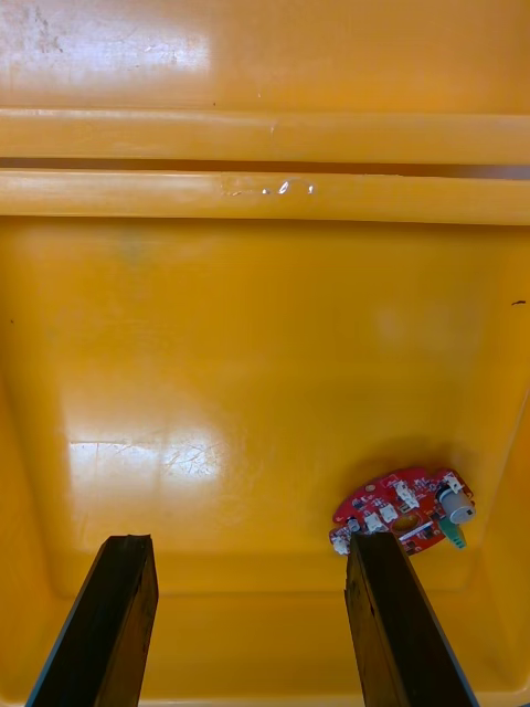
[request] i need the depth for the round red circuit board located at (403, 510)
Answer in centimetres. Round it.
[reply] 27
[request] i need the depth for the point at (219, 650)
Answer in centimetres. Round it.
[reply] 29
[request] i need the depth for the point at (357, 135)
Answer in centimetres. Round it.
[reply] 14
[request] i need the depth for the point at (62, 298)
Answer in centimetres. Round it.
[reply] 22
